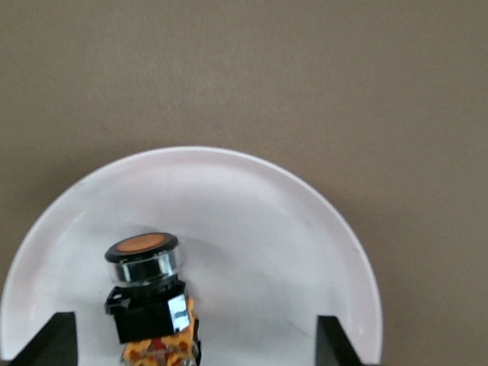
Query: In which direction and by how much should the end effector translate sideways to align with the plate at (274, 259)? [inches] Just the number. Count right as positive.
Result: 1.4
Query: image from the wrist: is it up or down to get on the plate
Result: up
Query: In gripper-forward terms, how far away is the plate from the tips? [inches] Just the number.
Result: 2.0
